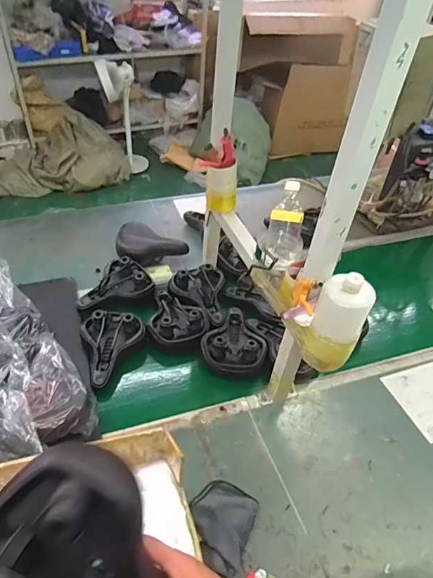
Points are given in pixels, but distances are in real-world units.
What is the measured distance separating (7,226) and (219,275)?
0.84 meters

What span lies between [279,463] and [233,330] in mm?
389

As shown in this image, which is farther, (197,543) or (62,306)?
(62,306)

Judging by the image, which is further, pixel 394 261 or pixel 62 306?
pixel 394 261

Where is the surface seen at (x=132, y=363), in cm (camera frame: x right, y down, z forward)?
(-24.4, 21.8, 116.3)

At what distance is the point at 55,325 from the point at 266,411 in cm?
66.3

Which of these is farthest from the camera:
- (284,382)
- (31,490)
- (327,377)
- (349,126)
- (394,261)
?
(394,261)

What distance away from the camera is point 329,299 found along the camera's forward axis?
0.79 meters

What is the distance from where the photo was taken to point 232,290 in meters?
1.33

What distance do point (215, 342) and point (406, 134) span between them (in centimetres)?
98.5

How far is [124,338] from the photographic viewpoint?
1.13 meters

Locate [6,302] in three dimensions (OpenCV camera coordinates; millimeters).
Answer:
(-583, 38, 1104)

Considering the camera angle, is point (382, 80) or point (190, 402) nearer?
point (382, 80)

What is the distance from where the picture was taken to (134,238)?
139.7 cm

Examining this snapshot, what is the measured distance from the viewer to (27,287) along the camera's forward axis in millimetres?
1297

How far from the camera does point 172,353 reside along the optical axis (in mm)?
1235

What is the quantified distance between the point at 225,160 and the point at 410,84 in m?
0.69

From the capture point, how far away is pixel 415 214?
1.65m

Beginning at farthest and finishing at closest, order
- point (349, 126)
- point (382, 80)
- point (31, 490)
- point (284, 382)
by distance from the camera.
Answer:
point (284, 382)
point (349, 126)
point (382, 80)
point (31, 490)

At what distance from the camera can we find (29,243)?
4.747 feet

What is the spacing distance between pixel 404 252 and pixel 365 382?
2.788ft

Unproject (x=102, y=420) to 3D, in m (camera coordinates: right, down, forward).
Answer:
(-0.286, 0.330, 0.995)

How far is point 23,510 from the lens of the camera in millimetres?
389
